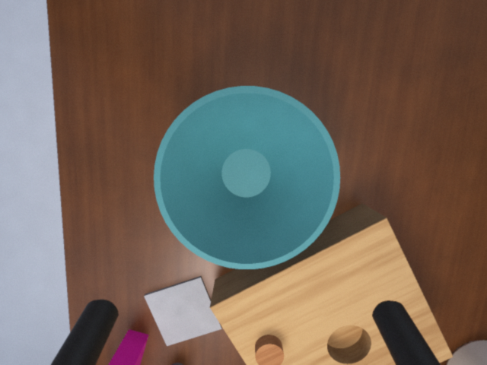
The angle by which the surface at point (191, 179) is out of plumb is 41°.
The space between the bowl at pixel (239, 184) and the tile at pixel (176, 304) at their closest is 67 mm.
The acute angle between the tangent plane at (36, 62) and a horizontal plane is 0°.
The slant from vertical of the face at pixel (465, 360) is 0°.
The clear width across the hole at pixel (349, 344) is 39 mm.
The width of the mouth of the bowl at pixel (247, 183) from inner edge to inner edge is 133 mm.
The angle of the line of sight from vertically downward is 10°.
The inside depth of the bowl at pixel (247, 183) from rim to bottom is 51 mm.
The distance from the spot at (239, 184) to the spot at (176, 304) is 143 mm.
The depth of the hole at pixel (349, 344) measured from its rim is 18 mm.
